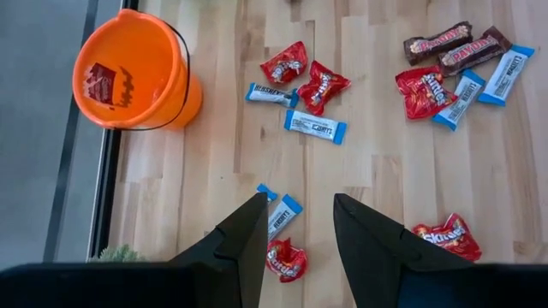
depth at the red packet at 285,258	40.7 cm
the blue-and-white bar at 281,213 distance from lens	42.1 cm
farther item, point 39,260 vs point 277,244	point 39,260
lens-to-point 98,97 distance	41.6 cm
